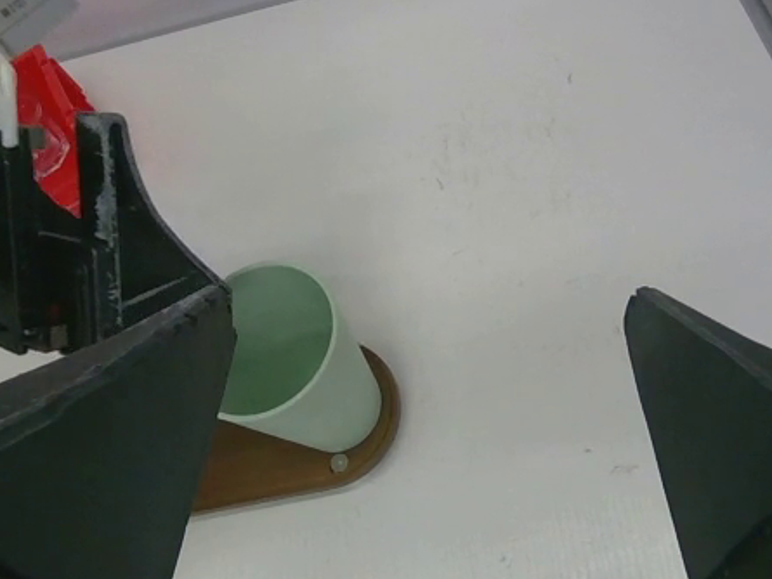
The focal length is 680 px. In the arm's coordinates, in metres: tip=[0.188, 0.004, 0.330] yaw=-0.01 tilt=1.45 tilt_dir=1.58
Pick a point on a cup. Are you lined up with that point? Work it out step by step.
Cup: pixel (316, 387)
Spot straight below the gripper: (539, 523)
Error right in the image ≈ -0.093 m
Error up in the image ≈ 0.043 m
Image right, in the arm's axes = (cos(yaw), sin(yaw)) = (cos(-0.01), sin(-0.01)) = (1.000, -0.010)
Image up, in the arm's axes = (-sin(yaw), cos(yaw)) = (0.010, 1.000)
Move = error right × image right + error up × image up = -0.093 × (1.000, -0.010) + 0.043 × (0.010, 1.000) = (-0.093, 0.044) m
New position = tip + move = (0.188, 0.004) + (-0.093, 0.044) = (0.095, 0.048) m
Length of the move = √((-0.093)² + 0.044²) = 0.103 m
Lined up (within 0.02 m)? 0.103 ≥ 0.02, so no
